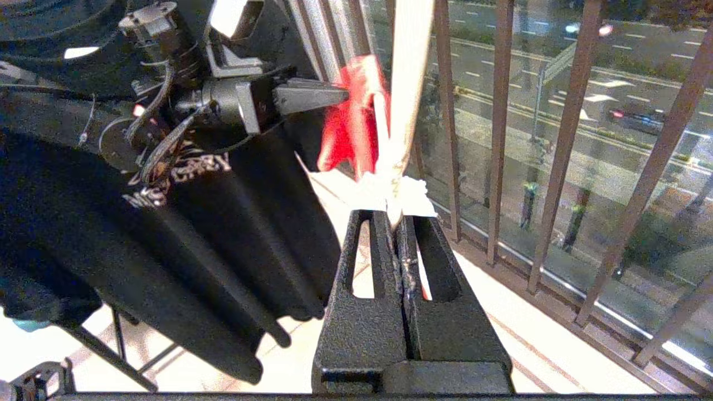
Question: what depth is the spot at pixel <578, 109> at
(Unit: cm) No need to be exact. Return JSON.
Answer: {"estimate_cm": 56}

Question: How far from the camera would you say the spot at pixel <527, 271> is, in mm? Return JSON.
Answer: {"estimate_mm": 932}

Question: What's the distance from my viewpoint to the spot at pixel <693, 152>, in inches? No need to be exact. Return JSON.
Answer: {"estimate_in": 18}

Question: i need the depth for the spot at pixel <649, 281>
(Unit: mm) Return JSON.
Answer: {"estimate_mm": 647}

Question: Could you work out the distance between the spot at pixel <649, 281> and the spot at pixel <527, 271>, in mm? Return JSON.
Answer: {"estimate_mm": 300}

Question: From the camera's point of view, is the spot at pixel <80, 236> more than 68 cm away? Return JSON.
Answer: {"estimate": false}

